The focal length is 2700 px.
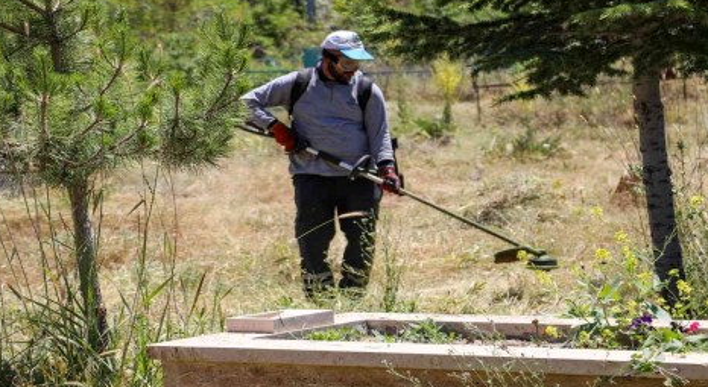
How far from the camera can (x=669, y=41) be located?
39.7ft

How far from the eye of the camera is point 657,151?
44.3 ft

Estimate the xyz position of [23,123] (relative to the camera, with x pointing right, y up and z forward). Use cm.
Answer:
(-118, 25, 964)

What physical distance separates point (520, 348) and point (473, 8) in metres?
4.87

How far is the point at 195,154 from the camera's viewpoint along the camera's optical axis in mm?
10349

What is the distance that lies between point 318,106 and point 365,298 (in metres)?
2.05

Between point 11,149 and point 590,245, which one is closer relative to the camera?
point 11,149

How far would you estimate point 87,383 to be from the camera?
30.8 feet

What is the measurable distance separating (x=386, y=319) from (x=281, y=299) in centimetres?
235

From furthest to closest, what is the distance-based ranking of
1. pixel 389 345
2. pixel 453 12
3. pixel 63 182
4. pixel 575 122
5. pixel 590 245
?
1. pixel 575 122
2. pixel 590 245
3. pixel 453 12
4. pixel 63 182
5. pixel 389 345

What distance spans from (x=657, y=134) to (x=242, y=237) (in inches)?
310

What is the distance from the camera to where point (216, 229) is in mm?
21599

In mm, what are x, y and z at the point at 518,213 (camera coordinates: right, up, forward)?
(1320, -158, 21634)

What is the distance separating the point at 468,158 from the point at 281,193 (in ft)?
15.0

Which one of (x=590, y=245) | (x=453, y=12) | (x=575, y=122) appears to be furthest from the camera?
(x=575, y=122)

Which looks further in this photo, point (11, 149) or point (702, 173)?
point (702, 173)

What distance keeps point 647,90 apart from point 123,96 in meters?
4.14

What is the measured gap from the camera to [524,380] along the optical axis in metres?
7.80

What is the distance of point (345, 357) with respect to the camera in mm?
8174

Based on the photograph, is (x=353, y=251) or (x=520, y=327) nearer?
(x=520, y=327)

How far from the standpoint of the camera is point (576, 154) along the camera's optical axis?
30156 mm

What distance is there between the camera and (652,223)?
13511 mm

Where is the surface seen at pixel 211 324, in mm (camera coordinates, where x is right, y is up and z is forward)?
(-579, -532, 10999)
